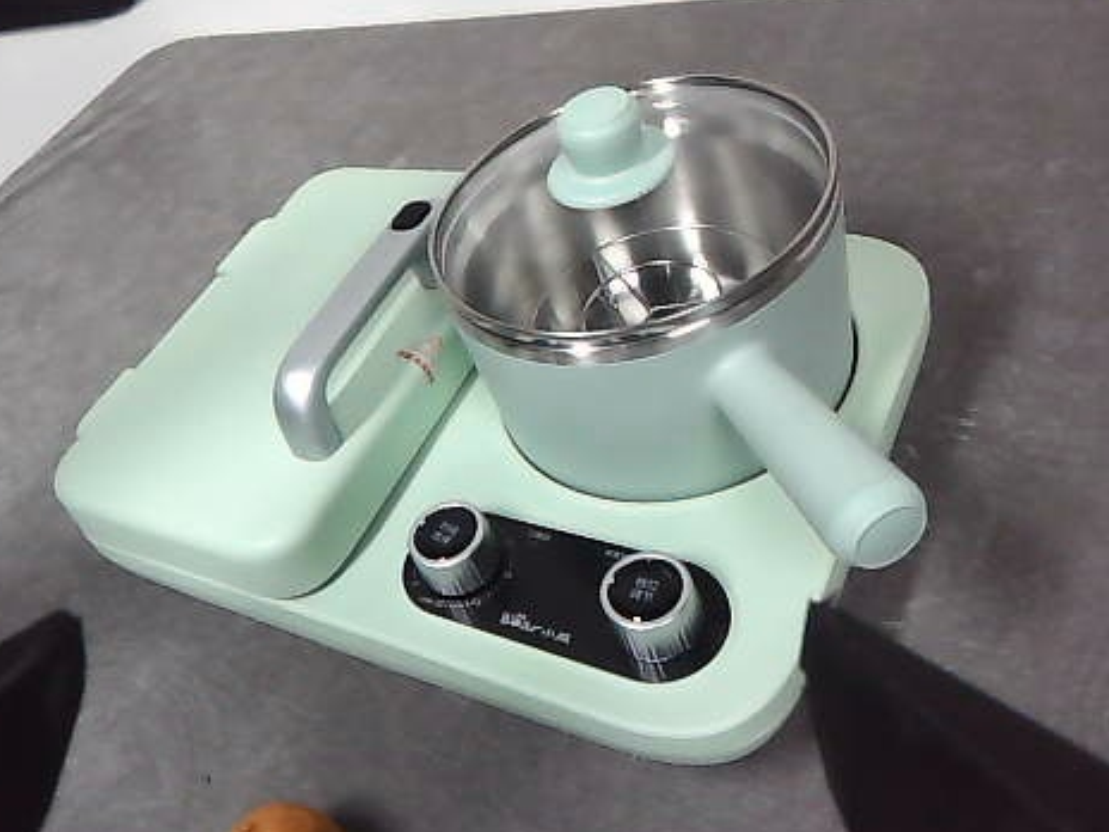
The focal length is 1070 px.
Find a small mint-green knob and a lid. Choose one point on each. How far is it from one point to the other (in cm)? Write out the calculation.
Small mint-green knob: pixel (617, 158), depth ≈ 38.7 cm
Lid: pixel (653, 209), depth ≈ 41.9 cm
Offset in the image plane ≈ 2.3 cm
Depth offset = 41.9 - 38.7 = 3.2 cm
Total distance = √(offset in the image plane² + depth offset²) = √(2.3² + 3.2²) = 3.9 cm
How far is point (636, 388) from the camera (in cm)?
37.8
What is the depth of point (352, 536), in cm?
45.4
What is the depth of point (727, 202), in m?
0.44
